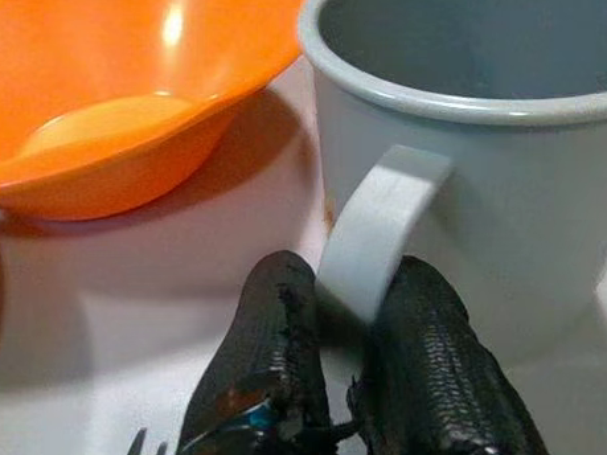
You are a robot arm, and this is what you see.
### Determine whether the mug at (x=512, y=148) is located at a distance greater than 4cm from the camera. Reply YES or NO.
YES.

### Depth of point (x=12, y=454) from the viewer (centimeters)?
13.6cm.

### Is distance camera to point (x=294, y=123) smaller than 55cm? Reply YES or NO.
YES.

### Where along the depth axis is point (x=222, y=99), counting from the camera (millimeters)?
134mm.

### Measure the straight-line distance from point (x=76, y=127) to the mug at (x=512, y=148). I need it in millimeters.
209mm.

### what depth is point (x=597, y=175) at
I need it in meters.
0.095m.

